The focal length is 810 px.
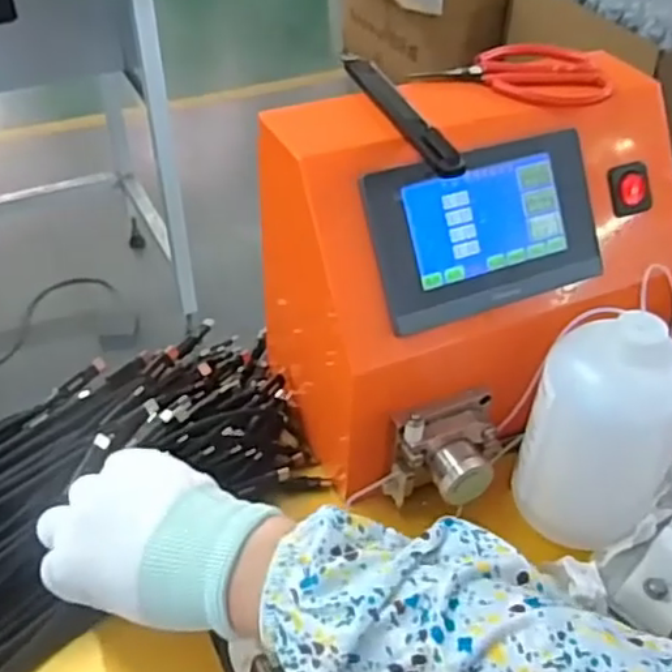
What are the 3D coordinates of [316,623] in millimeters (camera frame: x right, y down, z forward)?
(-8, 113, 311)

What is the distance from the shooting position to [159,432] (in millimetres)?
455

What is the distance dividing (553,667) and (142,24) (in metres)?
1.19

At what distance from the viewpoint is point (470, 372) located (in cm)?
45.3

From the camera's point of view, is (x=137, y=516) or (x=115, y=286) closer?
(x=137, y=516)

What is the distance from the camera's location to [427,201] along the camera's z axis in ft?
1.39

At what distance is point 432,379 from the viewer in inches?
17.54

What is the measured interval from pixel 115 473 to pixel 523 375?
0.754ft

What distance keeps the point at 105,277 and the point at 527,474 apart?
1.57 metres

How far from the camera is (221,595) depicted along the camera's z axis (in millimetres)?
338

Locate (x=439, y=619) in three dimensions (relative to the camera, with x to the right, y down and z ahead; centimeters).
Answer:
(3.9, 10.6, 29.6)

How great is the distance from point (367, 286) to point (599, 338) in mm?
122

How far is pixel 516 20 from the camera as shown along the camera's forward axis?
218.0 cm

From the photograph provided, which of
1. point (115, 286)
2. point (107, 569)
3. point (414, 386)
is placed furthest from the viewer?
point (115, 286)

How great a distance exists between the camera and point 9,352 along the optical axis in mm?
1621

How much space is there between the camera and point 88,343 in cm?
164.2

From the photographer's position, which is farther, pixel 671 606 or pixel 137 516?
pixel 671 606

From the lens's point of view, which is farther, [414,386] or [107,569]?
[414,386]

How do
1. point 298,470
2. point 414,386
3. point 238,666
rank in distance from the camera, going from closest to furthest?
point 238,666 → point 414,386 → point 298,470

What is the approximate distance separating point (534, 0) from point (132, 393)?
76.30 inches

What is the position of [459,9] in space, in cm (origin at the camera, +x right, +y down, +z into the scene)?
(37.8, -98.8, 250.1)

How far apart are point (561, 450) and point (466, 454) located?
55 mm

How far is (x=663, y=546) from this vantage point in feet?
1.36
